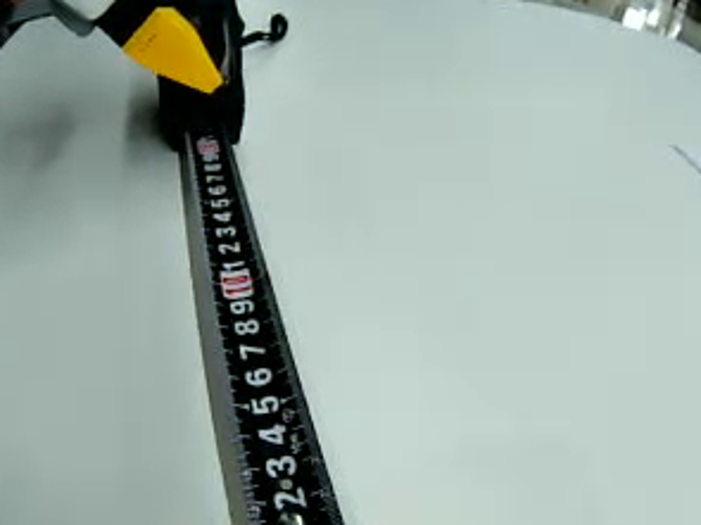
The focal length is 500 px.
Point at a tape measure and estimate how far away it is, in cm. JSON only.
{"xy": [269, 447], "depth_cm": 13.1}
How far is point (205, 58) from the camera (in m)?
0.218
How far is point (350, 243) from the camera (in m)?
0.211
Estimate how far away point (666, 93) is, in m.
0.434
